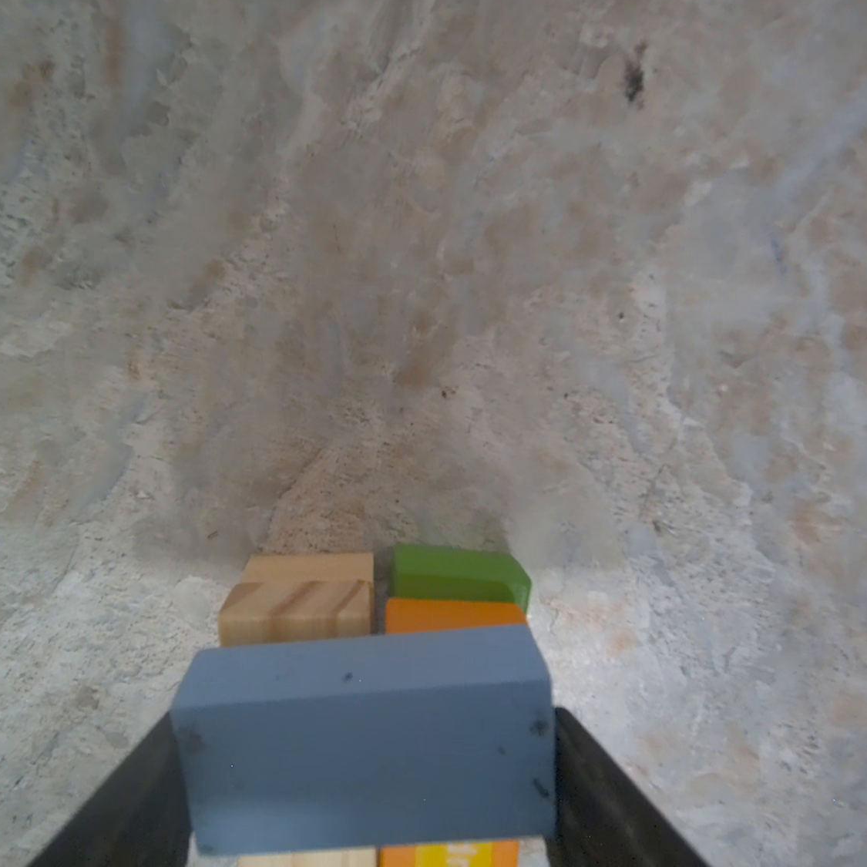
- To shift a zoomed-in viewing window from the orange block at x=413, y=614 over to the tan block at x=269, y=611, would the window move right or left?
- left
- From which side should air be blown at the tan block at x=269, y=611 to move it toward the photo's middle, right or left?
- left
